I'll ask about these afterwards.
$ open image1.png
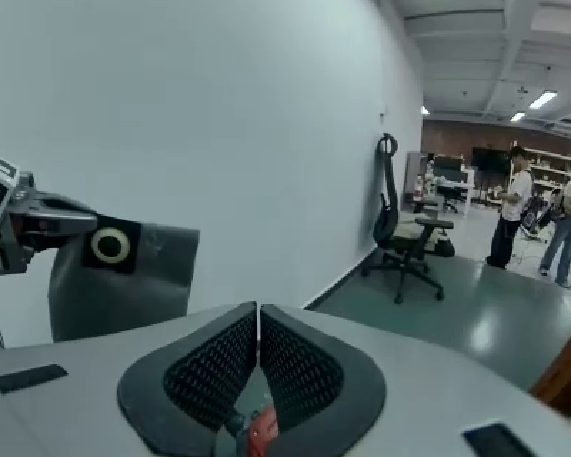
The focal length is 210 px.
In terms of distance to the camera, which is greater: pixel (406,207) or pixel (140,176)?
pixel (406,207)
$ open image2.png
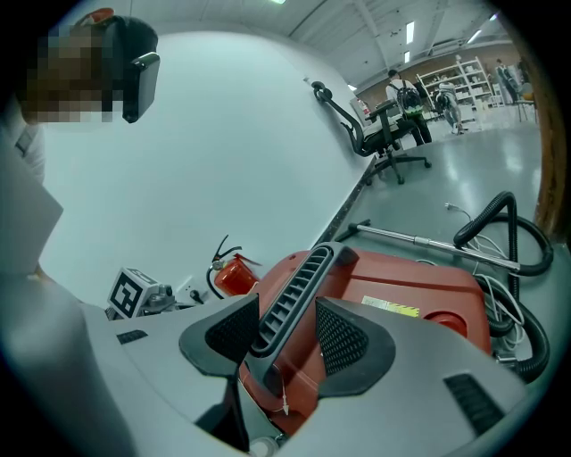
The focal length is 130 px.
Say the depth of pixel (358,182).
48.6 inches
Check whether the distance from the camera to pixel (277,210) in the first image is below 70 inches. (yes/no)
yes
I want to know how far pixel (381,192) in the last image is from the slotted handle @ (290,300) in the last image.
49.6 inches
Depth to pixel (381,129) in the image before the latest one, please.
59.1 inches
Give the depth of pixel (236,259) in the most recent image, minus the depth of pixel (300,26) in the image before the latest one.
-8.2 inches
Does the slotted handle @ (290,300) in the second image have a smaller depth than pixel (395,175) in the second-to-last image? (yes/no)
yes
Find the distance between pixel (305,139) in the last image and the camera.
33.7 inches
